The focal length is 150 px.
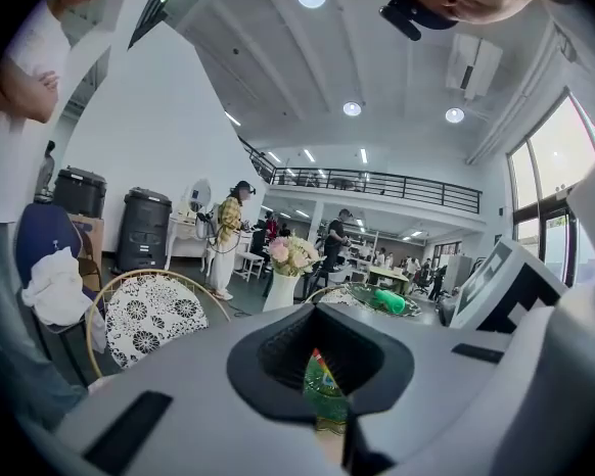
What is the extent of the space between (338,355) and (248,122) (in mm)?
7271

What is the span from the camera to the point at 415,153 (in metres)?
3.774

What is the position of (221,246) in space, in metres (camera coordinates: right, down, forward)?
(-0.960, 0.114, 1.865)

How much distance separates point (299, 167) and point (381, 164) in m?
3.308

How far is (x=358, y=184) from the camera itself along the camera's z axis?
15.553ft

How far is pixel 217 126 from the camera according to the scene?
233.7cm

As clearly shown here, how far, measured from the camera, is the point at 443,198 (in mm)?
3391

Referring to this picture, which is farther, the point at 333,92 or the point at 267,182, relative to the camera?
the point at 267,182

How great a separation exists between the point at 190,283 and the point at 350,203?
4.637 meters

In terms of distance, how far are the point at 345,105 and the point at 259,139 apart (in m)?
3.841

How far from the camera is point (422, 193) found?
3708 mm

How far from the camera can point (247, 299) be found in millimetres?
2035

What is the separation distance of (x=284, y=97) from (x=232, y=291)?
5.714m

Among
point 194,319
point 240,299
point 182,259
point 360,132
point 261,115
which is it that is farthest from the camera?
point 261,115

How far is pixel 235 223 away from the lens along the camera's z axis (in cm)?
186.2

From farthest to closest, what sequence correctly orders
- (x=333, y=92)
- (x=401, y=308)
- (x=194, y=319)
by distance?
(x=333, y=92)
(x=194, y=319)
(x=401, y=308)

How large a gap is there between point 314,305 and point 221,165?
335.8 cm

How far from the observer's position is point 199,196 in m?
2.511

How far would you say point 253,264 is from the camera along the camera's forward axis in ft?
10.006

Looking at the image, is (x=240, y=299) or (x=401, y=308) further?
(x=240, y=299)

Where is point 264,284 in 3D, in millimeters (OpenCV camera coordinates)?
(-607, 845, 2742)

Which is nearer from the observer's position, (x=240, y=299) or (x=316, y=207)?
(x=240, y=299)

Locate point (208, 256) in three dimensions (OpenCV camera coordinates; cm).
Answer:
(-147.5, 31.9, 238.6)
